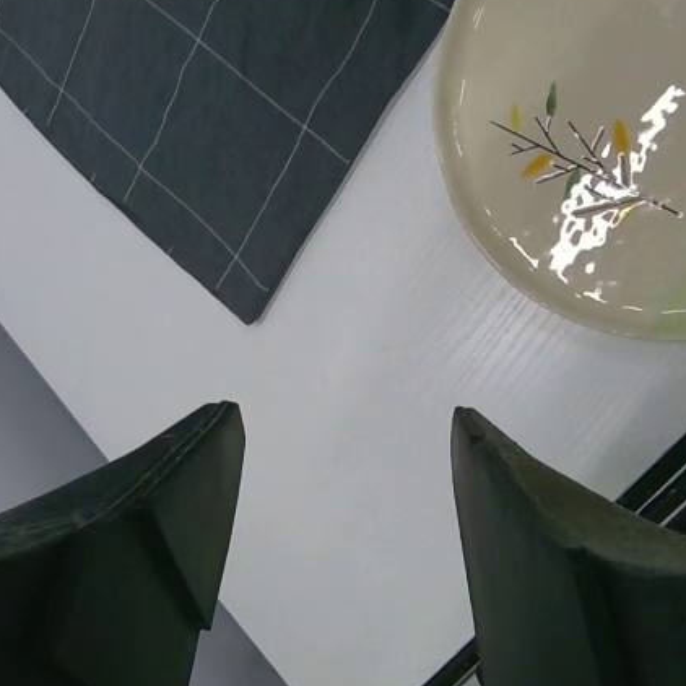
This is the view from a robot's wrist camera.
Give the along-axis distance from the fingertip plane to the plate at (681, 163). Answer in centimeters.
14.3 cm

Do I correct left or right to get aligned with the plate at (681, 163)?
Right

